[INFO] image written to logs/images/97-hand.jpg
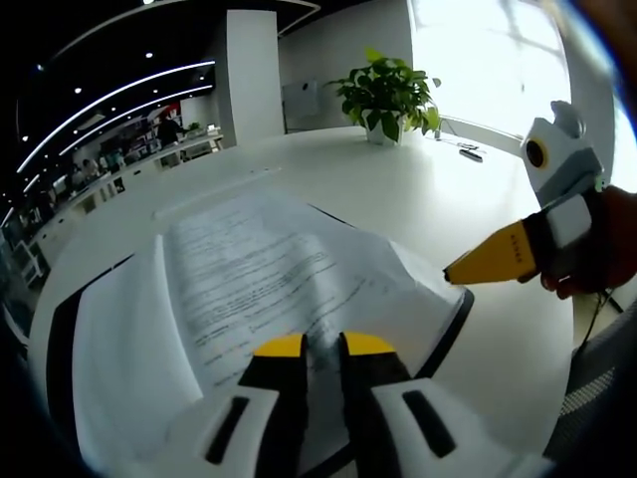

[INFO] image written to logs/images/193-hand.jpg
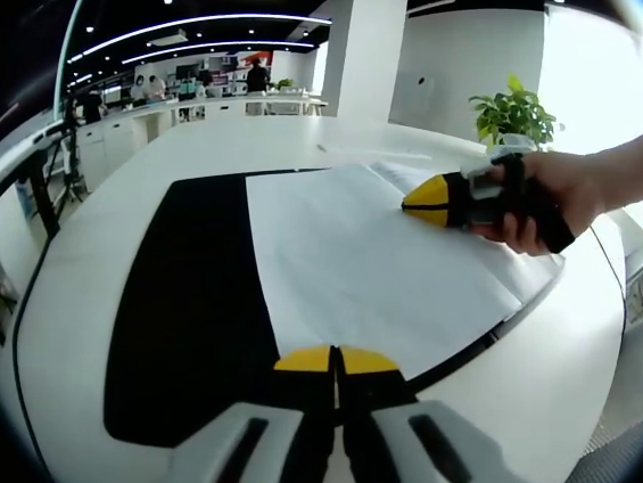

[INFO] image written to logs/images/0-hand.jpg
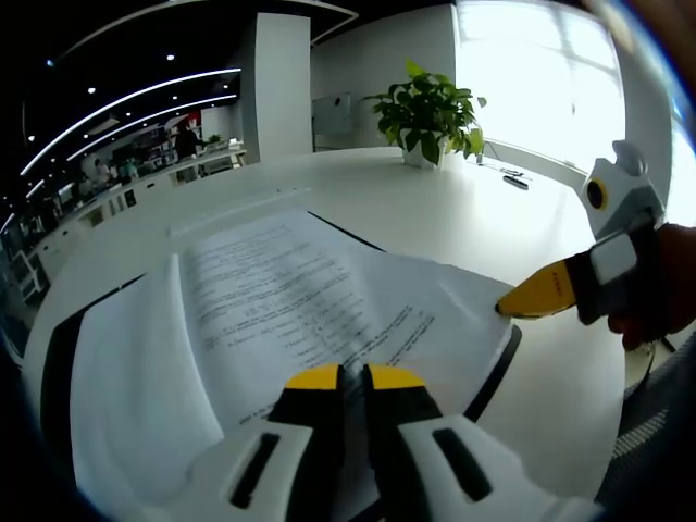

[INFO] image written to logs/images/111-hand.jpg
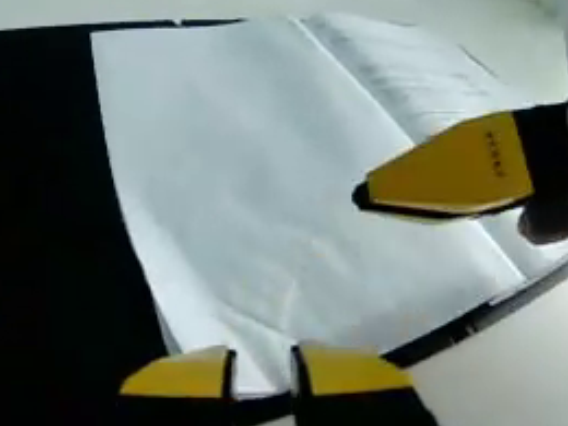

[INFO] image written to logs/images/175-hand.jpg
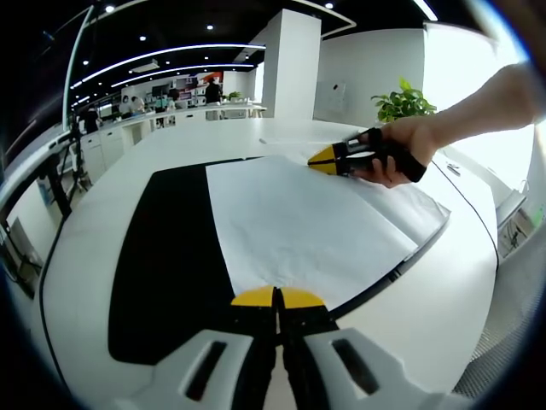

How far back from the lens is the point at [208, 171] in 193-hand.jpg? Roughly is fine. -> 33 centimetres
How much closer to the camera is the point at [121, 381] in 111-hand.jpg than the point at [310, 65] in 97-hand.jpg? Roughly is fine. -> 225 centimetres
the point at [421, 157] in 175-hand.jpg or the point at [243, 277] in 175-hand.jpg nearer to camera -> the point at [243, 277] in 175-hand.jpg
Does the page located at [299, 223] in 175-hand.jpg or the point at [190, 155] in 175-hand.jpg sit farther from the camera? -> the point at [190, 155] in 175-hand.jpg
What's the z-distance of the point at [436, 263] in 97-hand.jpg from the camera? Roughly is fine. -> 18 centimetres
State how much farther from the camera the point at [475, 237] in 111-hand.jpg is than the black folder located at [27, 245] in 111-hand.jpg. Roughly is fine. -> 6 centimetres
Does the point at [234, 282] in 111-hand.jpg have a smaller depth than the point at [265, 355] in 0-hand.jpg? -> nope
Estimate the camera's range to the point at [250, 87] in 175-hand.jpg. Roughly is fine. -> 583 centimetres
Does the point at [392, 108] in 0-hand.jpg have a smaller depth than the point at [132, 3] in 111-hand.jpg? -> nope
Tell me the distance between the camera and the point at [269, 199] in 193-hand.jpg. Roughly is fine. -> 26 centimetres
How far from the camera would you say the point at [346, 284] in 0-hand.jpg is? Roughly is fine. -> 18 centimetres
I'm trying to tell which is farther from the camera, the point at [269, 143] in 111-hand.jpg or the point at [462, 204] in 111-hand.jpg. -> the point at [269, 143] in 111-hand.jpg
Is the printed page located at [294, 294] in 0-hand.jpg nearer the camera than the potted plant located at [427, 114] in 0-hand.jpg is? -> yep
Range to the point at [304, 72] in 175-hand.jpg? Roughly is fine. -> 232 centimetres
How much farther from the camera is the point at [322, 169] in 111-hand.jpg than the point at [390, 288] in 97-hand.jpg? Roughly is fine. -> 11 centimetres
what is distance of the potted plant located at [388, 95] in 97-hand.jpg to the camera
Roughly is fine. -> 52 centimetres
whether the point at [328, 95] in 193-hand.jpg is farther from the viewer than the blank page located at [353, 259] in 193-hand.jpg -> yep
